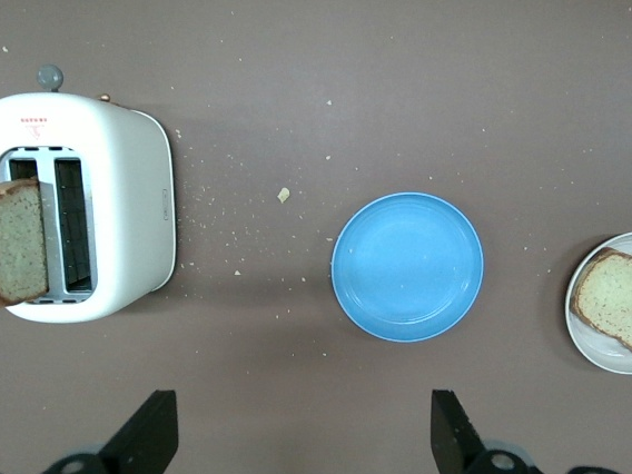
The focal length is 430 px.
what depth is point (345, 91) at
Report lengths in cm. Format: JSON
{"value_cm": 55.1}
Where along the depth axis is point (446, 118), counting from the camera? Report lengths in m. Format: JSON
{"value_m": 0.553}
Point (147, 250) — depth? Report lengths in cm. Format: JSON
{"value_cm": 48.0}
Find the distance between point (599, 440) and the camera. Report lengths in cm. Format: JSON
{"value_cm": 61.0}
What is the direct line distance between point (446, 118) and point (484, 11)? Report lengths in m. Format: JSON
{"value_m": 0.140}
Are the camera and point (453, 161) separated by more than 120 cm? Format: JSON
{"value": false}
